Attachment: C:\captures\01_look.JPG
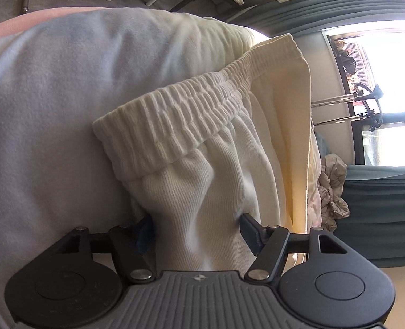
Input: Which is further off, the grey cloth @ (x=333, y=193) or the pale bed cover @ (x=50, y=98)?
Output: the grey cloth
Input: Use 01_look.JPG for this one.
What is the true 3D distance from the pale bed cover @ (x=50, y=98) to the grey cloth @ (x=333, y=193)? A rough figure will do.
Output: 170 centimetres
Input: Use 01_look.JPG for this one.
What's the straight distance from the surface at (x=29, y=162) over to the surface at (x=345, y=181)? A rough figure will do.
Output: 189 centimetres
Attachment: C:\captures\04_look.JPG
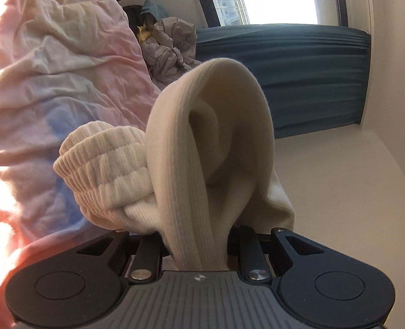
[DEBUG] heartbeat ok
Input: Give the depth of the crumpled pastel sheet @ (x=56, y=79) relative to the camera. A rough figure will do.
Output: 20 centimetres
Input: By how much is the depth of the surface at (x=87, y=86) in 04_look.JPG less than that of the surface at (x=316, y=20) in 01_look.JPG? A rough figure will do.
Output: 82 centimetres
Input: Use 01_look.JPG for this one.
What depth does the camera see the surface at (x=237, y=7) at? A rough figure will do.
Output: 103 centimetres
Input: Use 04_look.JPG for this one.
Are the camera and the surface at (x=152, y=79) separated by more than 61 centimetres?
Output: yes
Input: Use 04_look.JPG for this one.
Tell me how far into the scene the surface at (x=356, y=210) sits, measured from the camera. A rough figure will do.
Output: 125 centimetres
